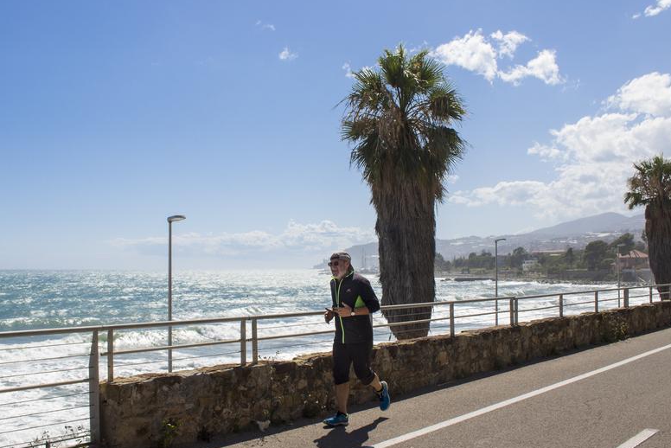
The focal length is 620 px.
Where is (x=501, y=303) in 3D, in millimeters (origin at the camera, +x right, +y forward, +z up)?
(20417, 76954, -9734)

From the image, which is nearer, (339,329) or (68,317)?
(339,329)

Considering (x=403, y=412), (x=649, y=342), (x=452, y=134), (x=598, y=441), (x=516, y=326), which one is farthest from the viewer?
(x=452, y=134)

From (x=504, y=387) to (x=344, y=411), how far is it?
3.16 metres

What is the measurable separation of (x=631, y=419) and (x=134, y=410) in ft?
17.1

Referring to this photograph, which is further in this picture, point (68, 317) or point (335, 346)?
point (68, 317)

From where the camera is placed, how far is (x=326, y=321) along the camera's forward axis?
694cm

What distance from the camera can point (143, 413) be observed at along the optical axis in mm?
5893

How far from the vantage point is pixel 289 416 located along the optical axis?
7.12 metres

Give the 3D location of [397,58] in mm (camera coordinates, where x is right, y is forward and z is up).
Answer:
(1680, 17152, 4517)

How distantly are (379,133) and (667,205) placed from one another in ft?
77.8

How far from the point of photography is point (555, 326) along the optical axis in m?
12.8

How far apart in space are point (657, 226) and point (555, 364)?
26404 millimetres

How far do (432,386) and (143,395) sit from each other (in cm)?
481

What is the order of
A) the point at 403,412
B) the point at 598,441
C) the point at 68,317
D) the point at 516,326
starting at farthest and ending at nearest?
the point at 68,317 > the point at 516,326 > the point at 403,412 > the point at 598,441

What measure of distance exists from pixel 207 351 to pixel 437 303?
2369 cm

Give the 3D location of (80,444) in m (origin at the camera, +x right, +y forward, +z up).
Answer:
(-2.36, 5.66, -2.04)

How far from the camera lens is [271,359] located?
7.51 metres

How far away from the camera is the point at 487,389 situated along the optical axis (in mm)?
8889

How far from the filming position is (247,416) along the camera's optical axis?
675 centimetres

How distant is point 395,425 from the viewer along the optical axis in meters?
6.79

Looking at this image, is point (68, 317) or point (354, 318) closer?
point (354, 318)

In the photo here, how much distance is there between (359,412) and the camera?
295 inches
